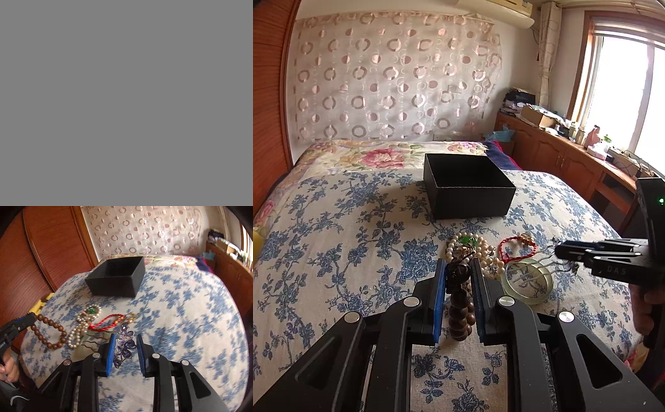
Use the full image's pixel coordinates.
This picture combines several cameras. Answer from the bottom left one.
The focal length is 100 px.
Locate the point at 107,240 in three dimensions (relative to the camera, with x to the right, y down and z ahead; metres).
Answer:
(-0.397, -1.591, 1.692)

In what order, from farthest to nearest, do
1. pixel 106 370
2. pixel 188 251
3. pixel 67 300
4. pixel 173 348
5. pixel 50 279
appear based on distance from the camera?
pixel 188 251 → pixel 50 279 → pixel 67 300 → pixel 173 348 → pixel 106 370

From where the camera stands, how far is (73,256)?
3.012 feet

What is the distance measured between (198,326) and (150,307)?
10.5 cm

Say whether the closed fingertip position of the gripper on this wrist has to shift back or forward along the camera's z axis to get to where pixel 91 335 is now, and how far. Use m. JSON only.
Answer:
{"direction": "forward", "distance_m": 0.048}

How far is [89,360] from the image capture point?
0.070 metres

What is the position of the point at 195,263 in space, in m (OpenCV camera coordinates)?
(0.842, -0.604, 0.850)

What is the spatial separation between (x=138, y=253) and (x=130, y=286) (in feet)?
6.656

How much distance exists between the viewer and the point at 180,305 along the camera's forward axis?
0.177 meters

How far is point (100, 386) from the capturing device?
0.366 feet

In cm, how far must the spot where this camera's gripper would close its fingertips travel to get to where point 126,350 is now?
1.6

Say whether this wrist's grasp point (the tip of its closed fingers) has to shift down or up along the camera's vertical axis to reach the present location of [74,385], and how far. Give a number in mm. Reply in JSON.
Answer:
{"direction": "down", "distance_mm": 20}

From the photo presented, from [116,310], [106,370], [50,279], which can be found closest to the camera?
[106,370]

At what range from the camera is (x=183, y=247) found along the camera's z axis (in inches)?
53.74

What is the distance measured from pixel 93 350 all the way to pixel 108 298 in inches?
5.23

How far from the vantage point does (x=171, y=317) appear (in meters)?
0.165

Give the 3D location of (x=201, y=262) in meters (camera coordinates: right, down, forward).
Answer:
(0.945, -0.636, 0.821)

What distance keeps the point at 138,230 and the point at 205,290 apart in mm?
1959

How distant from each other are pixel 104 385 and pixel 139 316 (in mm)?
135

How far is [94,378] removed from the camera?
0.054 metres

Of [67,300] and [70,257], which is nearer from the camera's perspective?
[67,300]

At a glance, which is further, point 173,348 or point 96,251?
point 96,251

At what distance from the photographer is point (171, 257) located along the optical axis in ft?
3.334

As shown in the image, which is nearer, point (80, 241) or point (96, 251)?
point (80, 241)

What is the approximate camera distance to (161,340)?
0.143 metres

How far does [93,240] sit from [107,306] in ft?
7.741

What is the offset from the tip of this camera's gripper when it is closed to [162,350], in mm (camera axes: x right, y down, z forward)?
(53, 20, 3)
